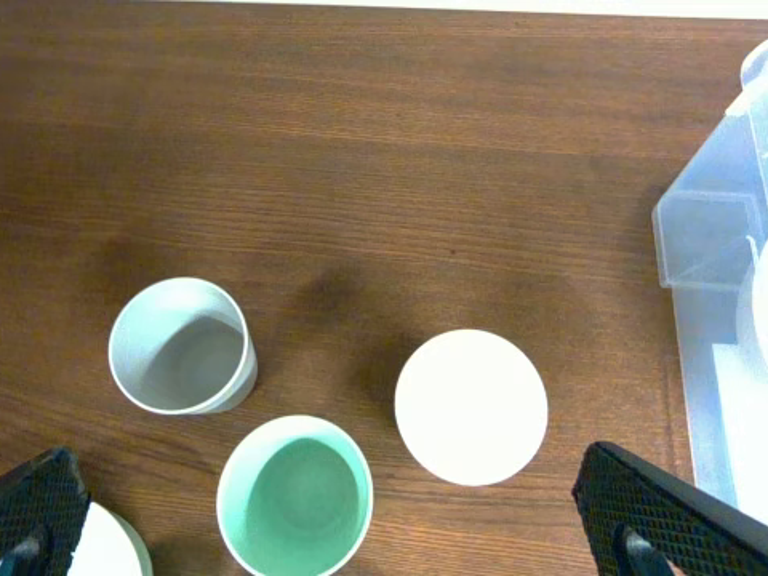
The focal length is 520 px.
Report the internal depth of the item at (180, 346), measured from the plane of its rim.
0.084 m
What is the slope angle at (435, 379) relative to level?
1 degree
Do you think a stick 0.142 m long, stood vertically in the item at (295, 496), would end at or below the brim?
No
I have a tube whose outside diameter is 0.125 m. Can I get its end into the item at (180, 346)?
No
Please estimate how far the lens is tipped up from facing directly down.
21 degrees
